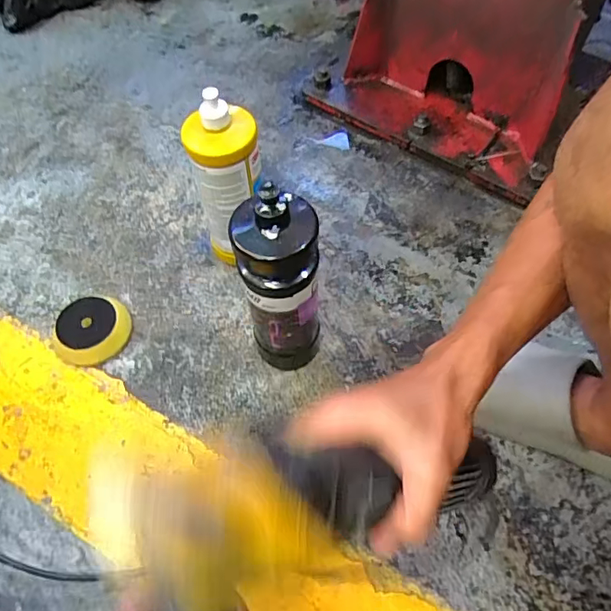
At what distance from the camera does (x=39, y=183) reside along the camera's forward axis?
802 mm

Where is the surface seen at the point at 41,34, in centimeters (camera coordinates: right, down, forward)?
(-50.5, -51.7, 98.1)

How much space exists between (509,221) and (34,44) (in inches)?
36.28

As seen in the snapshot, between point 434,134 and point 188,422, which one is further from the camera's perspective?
point 434,134

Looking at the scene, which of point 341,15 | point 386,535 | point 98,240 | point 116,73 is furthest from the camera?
point 341,15

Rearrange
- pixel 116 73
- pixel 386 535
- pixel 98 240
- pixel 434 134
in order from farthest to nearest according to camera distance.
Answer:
pixel 116 73
pixel 434 134
pixel 98 240
pixel 386 535

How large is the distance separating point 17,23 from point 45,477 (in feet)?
2.916

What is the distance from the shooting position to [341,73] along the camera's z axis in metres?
0.922

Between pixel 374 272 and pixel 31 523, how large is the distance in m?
0.518

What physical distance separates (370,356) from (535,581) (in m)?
0.294

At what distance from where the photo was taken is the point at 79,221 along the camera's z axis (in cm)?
76.0

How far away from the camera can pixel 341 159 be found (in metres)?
0.827

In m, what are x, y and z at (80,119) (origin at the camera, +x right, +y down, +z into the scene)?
(-0.384, -0.316, 0.871)

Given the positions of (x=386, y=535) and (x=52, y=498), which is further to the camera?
(x=52, y=498)

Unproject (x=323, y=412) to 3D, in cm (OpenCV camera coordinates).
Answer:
(1.1, 6.9, 32.1)

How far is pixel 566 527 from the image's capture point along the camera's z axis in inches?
21.12

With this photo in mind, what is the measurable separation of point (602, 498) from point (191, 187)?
2.234 feet

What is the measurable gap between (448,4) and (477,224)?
12.99 inches

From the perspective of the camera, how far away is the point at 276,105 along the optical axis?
0.903 m

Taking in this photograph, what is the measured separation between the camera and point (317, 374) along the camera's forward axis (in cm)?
62.9

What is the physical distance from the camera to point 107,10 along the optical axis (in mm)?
1027

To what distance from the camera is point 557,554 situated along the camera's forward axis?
523mm

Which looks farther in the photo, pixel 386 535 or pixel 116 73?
pixel 116 73
